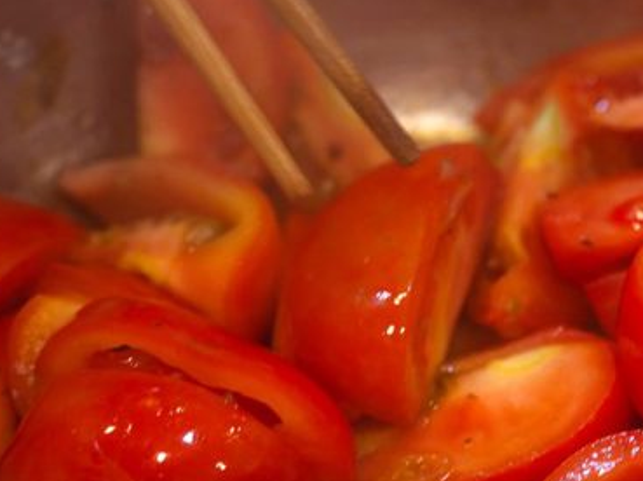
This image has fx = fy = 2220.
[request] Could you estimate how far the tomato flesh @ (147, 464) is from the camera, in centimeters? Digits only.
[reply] 34.1
